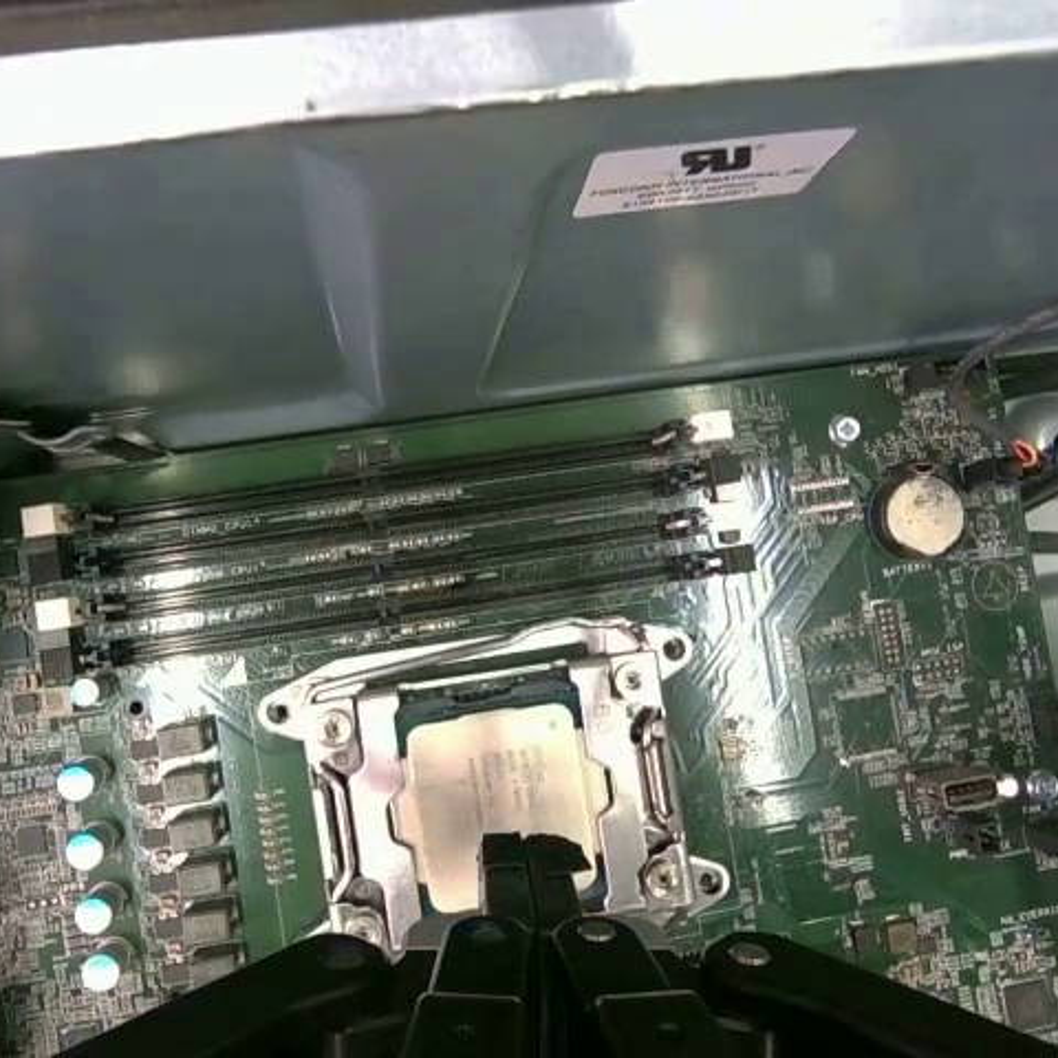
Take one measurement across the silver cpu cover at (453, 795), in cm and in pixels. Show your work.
True size ≈ 8.2 cm
Edge pixels: (319, 817), (671, 760)
Size in the image = √((671 - 319)² + (817 - 760)²) = 357 px
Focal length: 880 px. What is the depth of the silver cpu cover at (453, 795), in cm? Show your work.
Distance = focal length × true size / size in the image = 880 × 8.2 / 357 = 20.2 cm
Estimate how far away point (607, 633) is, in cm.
20.5
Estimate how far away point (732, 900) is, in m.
0.207
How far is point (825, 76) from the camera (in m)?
0.084
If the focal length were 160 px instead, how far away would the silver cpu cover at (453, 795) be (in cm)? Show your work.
Distance = focal length × true size / size in the image = 160 × 8.2 / 357 = 3.7 cm
